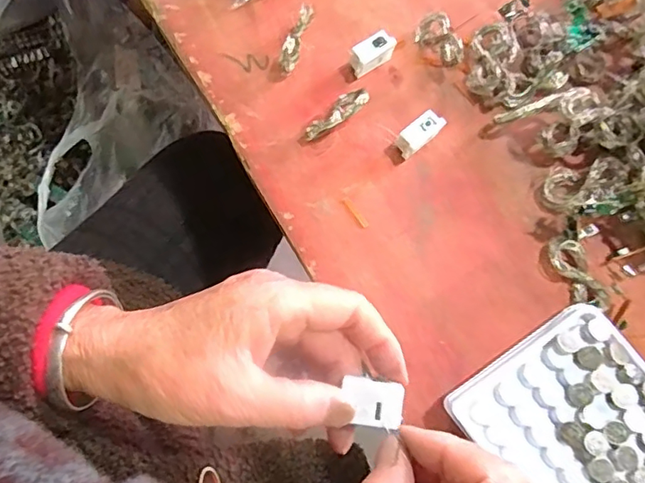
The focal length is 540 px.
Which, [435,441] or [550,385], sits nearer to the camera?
[435,441]

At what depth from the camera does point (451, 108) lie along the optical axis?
1.159ft

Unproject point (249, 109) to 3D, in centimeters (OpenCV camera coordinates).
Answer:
(-4.8, -8.5, 34.1)

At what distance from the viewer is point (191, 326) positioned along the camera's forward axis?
218mm

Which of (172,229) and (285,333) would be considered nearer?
(285,333)

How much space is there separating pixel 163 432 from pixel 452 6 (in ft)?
1.097

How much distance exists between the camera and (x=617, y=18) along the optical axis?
1.204 feet

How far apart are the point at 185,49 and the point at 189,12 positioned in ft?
0.097

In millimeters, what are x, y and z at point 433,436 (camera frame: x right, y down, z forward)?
(42, 76, 216)

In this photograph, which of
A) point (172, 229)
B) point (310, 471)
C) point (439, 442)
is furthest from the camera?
point (172, 229)

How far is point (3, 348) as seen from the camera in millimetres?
210

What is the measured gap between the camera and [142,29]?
2.426ft

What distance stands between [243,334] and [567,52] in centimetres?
26.9

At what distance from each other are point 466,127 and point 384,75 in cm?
6.2

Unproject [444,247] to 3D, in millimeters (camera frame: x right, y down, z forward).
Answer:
(70, 4, 326)

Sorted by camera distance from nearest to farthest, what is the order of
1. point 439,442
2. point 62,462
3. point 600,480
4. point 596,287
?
1. point 62,462
2. point 439,442
3. point 600,480
4. point 596,287

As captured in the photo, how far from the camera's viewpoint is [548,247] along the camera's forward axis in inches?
12.87

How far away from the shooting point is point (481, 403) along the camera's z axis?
284 mm

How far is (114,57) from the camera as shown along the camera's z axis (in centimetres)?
68.2

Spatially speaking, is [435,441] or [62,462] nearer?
[62,462]

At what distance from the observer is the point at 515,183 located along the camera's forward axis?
1.115ft

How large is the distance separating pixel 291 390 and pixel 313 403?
0.033ft

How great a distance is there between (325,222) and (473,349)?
0.108 meters
